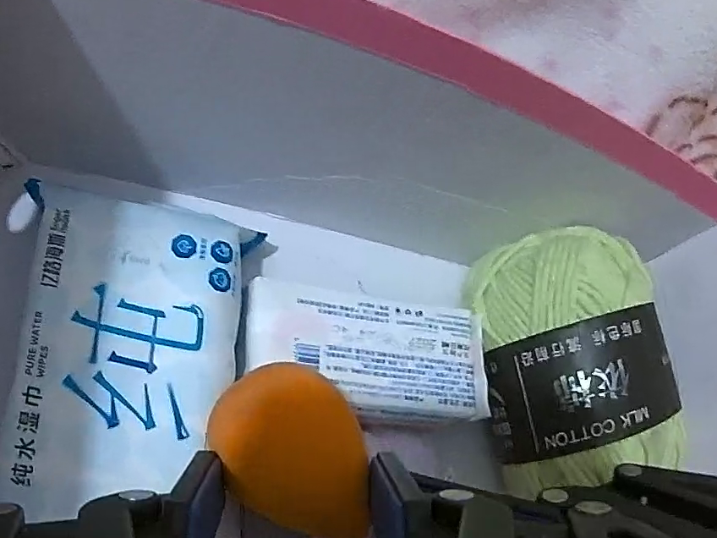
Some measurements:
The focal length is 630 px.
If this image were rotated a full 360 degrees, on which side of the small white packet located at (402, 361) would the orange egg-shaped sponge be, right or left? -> left
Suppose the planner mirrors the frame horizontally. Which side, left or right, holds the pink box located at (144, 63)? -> right
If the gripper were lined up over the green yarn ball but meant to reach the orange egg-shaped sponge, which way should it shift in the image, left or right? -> left
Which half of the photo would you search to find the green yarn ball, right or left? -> right
